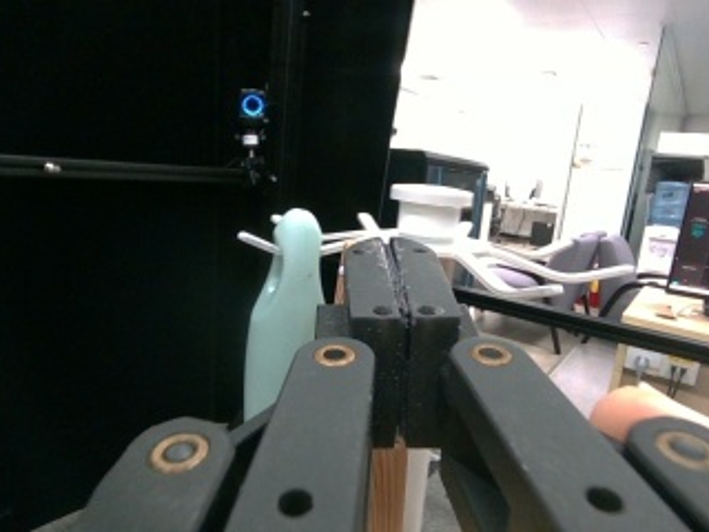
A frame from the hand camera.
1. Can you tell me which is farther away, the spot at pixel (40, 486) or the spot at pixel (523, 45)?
the spot at pixel (523, 45)
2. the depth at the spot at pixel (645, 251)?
roughly 368.0 cm
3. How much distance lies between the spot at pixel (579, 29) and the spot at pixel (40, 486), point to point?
roughly 480.4 cm
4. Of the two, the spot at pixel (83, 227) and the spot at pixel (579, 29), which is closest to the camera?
the spot at pixel (83, 227)
